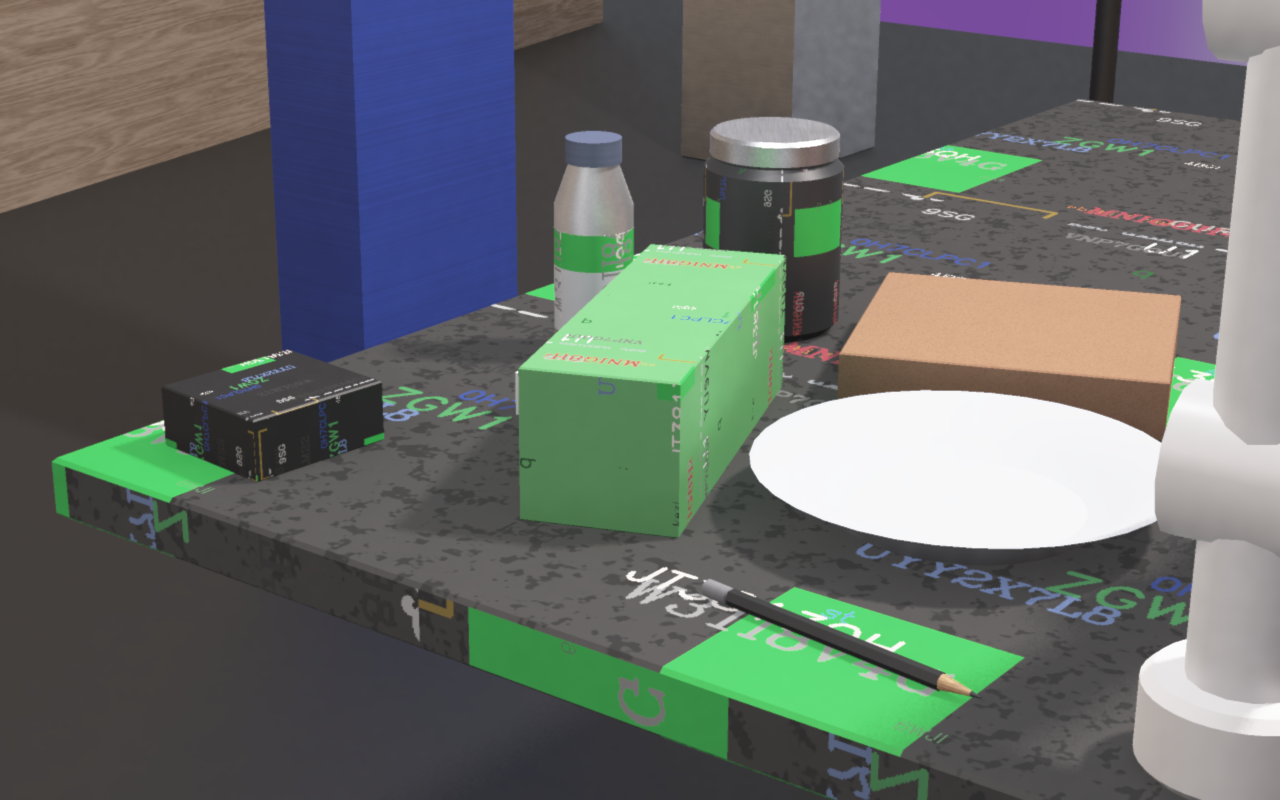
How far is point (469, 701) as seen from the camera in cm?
214.9

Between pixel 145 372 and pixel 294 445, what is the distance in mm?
2193

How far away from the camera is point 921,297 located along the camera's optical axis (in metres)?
1.158

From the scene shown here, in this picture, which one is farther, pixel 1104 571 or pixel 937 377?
pixel 937 377

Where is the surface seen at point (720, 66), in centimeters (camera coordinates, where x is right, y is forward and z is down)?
(16.3, 431.1, -67.5)

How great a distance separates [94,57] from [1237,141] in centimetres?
293.5

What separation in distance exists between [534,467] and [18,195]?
10.823ft

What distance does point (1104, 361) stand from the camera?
105.6cm

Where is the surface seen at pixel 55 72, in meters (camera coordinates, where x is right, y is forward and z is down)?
(-1.109, 4.041, -0.622)

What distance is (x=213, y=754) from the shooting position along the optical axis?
204.4 cm

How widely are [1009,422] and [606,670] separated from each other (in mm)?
285

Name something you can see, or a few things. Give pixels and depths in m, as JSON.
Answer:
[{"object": "box", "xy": [651, 390], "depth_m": 0.902}, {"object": "pencil", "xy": [834, 638], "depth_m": 0.817}]

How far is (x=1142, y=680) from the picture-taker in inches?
28.67

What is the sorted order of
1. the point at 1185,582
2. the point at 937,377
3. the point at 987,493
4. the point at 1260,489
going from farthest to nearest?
the point at 937,377, the point at 987,493, the point at 1185,582, the point at 1260,489

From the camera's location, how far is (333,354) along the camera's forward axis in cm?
249.9

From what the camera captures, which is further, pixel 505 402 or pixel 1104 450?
pixel 505 402

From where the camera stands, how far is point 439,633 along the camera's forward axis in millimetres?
875

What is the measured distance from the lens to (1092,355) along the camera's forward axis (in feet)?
3.493
